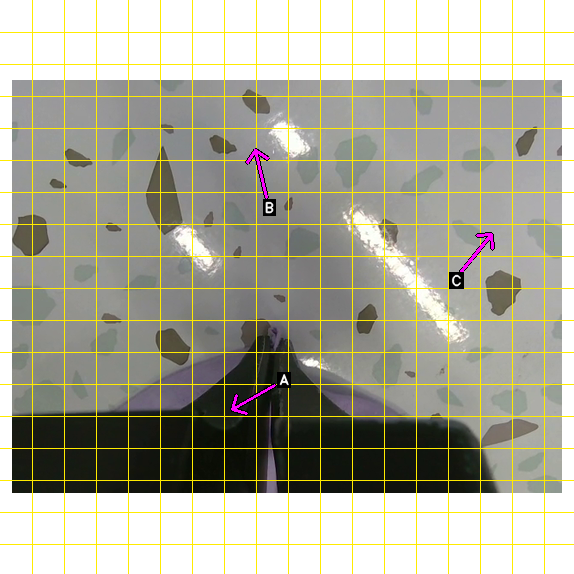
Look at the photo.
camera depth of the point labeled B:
5.1 inches
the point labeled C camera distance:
5.3 inches
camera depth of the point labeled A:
2.9 inches
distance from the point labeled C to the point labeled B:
4.0 inches
